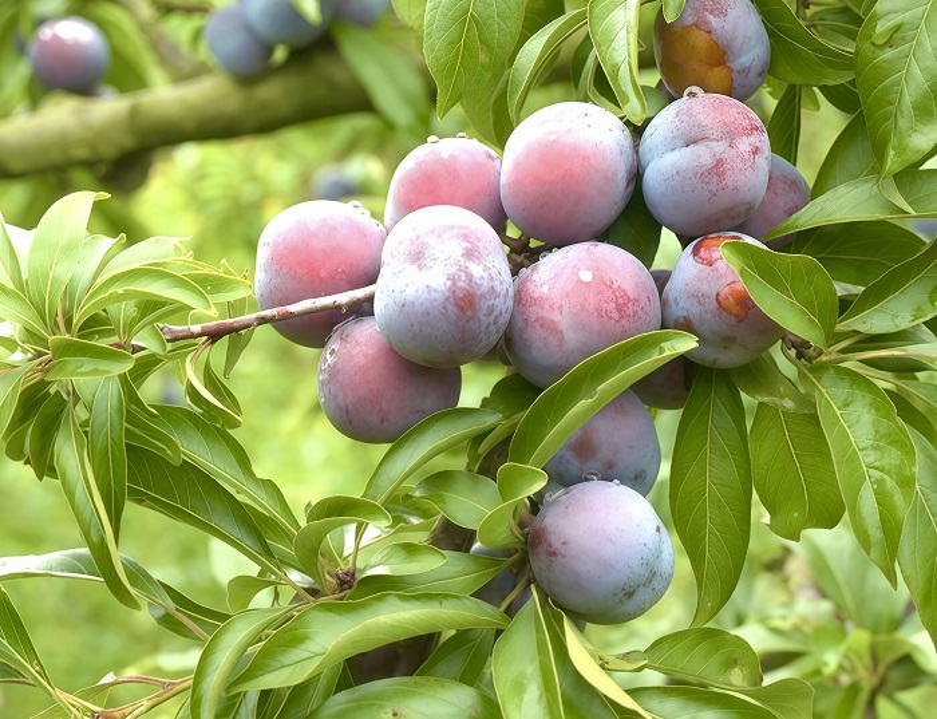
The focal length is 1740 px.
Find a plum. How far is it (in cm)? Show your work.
Position in the image: (443, 287)
Opposite edges: (442, 366), (445, 205)
Size in pixels = √((445 − 442)² + (366 − 205)²) = 161 px
True size ≈ 5.1 cm
Depth = focal length × true size ÷ size in pixels = 1740 × 5.1 ÷ 161 = 55.1 cm
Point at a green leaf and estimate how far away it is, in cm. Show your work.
Position in the image: (358, 633)
Opposite edges: (234, 682), (489, 604)
Size in pixels = √((489 − 234)² + (682 − 604)²) = 267 px
True size ≈ 8.1 cm
Depth = focal length × true size ÷ size in pixels = 1740 × 8.1 ÷ 267 = 52.8 cm
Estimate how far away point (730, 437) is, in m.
0.61
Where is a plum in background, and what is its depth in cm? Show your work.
Position in the image: (378, 384)
Opposite edges: (319, 363), (454, 406)
Size in pixels = √((454 − 319)² + (406 − 363)²) = 142 px
True size ≈ 4.8 cm
Depth = focal length × true size ÷ size in pixels = 1740 × 4.8 ÷ 142 = 58.8 cm
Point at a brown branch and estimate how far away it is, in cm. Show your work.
Position in the image: (267, 315)
Opposite edges: (165, 336), (374, 293)
Size in pixels = √((374 − 165)² + (336 − 293)²) = 213 px
True size ≈ 7.0 cm
Depth = focal length × true size ÷ size in pixels = 1740 × 7.0 ÷ 213 = 57.2 cm
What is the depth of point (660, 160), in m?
0.58
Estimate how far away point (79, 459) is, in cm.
56.9
